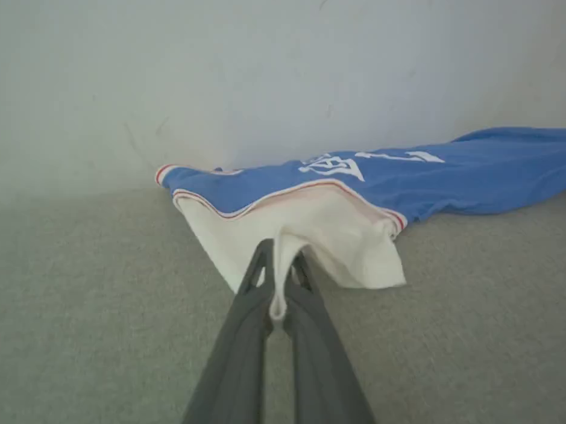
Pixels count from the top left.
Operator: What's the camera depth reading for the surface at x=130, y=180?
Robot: About 390 millimeters.
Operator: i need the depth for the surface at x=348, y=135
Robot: About 430 millimeters.
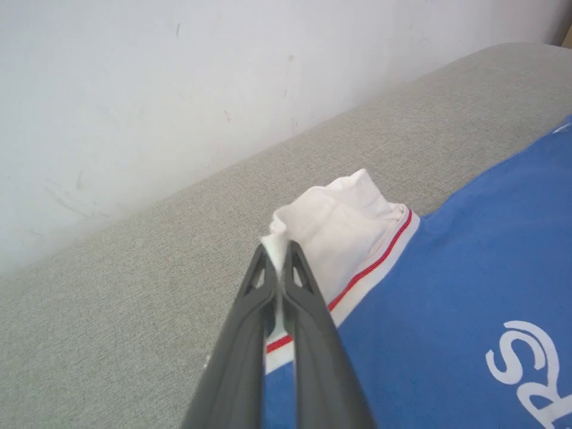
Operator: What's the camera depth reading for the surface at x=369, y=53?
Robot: About 502 millimeters.
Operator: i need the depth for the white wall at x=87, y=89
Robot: About 335 millimeters.
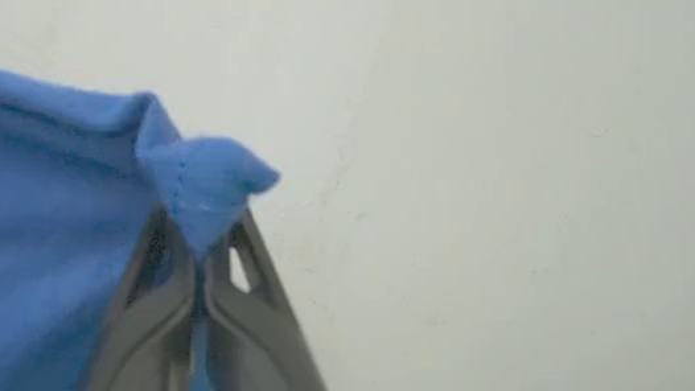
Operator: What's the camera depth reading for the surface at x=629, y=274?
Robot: About 553 millimeters.
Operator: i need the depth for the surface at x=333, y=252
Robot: About 519 millimeters.
